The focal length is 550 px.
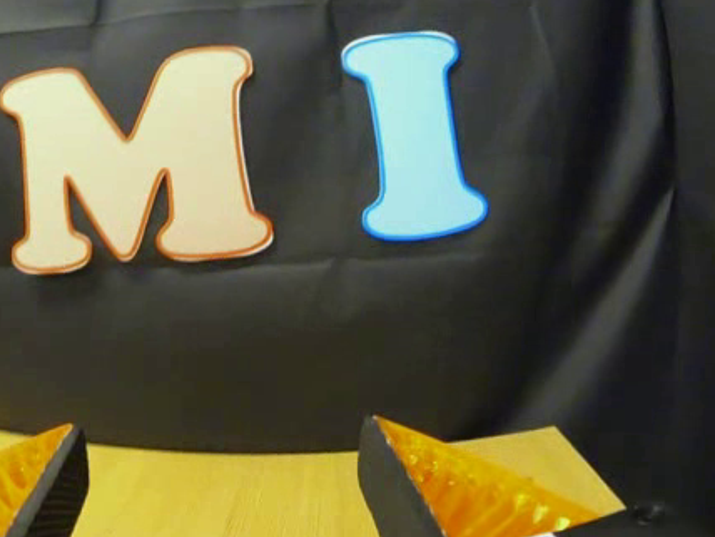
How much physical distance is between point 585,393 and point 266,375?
482 mm

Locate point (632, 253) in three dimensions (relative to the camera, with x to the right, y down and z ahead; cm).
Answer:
(42.5, -0.9, 74.5)

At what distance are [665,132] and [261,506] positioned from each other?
82.0 cm

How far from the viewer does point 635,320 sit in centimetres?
75.0

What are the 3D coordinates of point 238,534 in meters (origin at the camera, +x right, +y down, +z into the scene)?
(-0.110, 0.341, 0.522)

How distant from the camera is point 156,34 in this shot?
0.60m

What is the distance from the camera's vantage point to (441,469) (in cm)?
12.0

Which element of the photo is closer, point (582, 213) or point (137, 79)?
point (137, 79)

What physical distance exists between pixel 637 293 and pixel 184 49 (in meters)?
0.77

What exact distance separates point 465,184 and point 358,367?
0.30m

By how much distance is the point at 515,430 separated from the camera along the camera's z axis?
2.499ft

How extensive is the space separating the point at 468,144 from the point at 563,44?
24.4 cm

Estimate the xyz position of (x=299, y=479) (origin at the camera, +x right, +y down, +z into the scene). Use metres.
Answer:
(-0.059, 0.314, 0.652)

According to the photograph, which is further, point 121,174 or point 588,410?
point 588,410

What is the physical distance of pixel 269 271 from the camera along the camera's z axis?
2.197ft

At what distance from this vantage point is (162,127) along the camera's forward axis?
618mm

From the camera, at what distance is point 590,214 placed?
72.2 cm

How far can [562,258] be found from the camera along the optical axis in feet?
2.37

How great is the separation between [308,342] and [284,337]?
31 millimetres

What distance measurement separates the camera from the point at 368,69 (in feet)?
2.13
